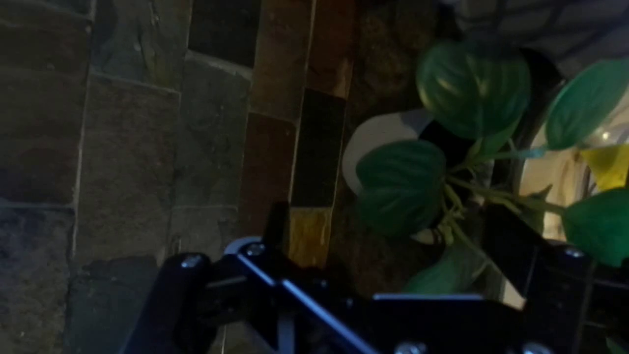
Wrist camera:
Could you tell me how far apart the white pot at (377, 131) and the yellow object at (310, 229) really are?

12.6cm

